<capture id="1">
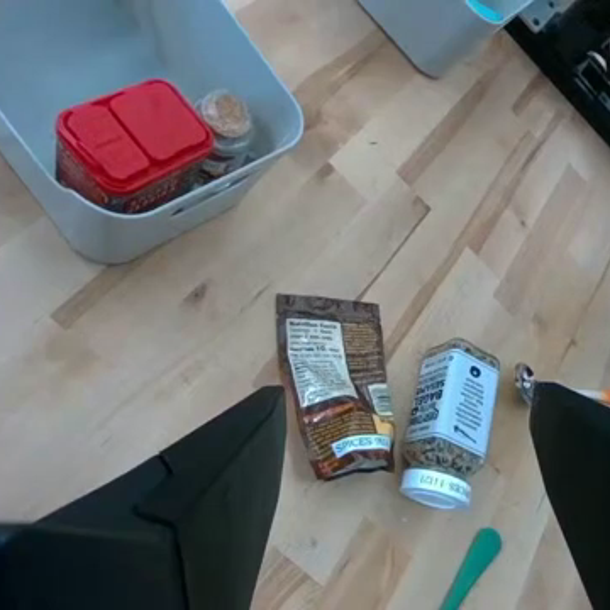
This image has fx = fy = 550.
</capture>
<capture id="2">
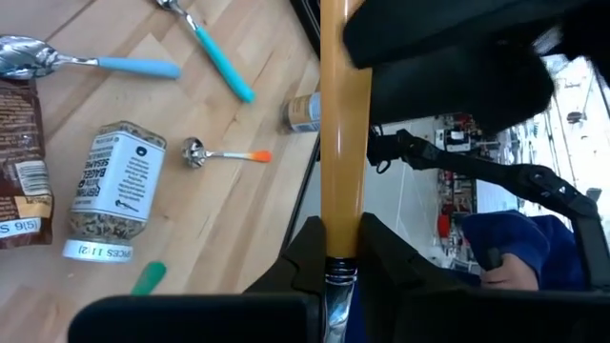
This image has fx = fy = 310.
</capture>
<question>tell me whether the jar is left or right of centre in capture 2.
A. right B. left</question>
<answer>B. left</answer>
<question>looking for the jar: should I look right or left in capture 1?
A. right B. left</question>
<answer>A. right</answer>
